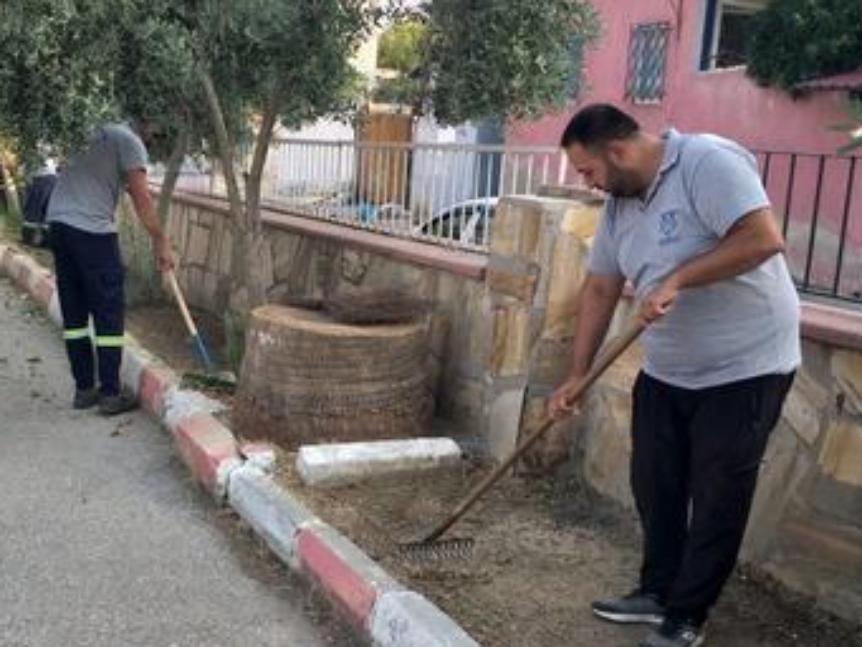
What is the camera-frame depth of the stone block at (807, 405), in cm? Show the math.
Edges: (801, 372), (810, 447)
Real size across the view ≈ 25.5 cm
Size in pixels = √((810 − 801)² + (447 − 372)²) = 76 px
Focal length ≈ 1270 px
Depth = focal length × real size ÷ size in pixels = 1270 × 25.5 ÷ 76 = 426.1 cm
